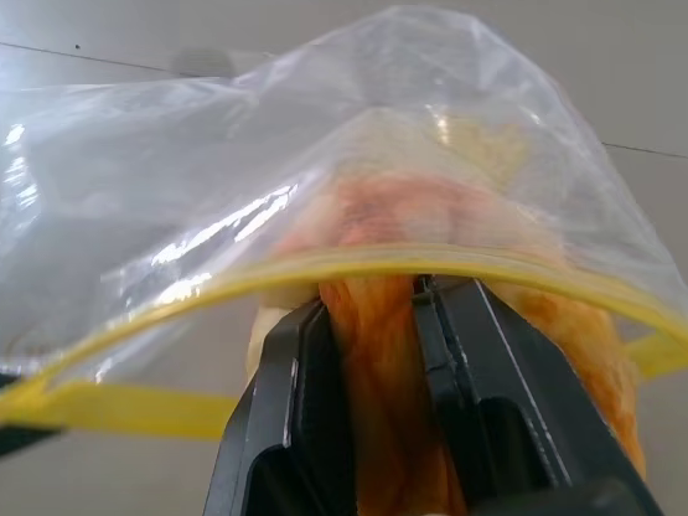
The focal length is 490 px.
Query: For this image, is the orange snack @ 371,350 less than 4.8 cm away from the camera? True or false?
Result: False
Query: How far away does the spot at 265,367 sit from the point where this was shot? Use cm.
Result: I'd estimate 7.3 cm.
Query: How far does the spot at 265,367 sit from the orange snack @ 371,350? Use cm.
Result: Somewhere around 1.8 cm.
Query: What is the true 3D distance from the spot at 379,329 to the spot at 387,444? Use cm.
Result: Somewhere around 1.8 cm.
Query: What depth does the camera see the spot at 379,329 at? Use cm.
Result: I'd estimate 8.2 cm.
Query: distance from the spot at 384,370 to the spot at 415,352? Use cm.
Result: approx 0.6 cm
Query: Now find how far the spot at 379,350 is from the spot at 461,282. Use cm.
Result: Roughly 1.7 cm in a straight line.
